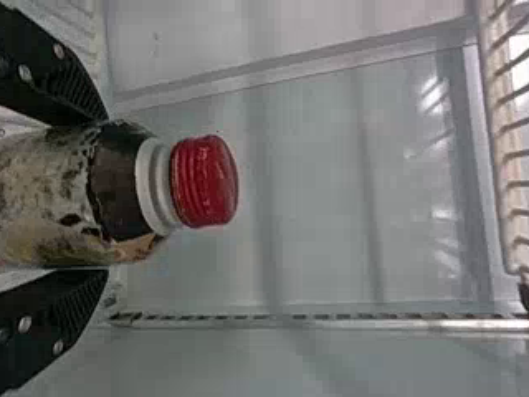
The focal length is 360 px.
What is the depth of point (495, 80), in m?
0.221
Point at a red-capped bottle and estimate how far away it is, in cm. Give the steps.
Location: (28, 199)
Endpoints: (80, 127), (94, 267)
Span in the image = √((94 − 80)² + (267 − 127)²) = 141 px
Physical span ≈ 6.0 cm
Depth = focal length × physical span ÷ span in the image = 360 × 6.0 ÷ 141 = 15.3 cm
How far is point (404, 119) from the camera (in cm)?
25.9
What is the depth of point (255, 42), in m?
0.274
